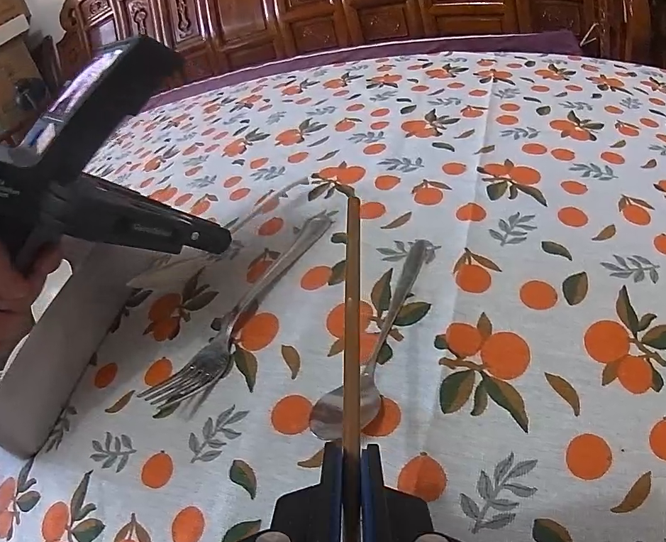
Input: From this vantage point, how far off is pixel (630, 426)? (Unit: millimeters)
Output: It's roughly 149 millimeters from the lens.
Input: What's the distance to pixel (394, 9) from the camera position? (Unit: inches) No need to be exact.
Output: 43 inches.
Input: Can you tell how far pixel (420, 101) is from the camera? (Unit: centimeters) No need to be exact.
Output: 45 centimeters, roughly.
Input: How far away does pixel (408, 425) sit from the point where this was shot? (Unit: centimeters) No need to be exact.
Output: It's about 18 centimeters away.
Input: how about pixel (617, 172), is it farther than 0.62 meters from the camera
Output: no
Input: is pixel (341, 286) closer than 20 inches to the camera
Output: yes
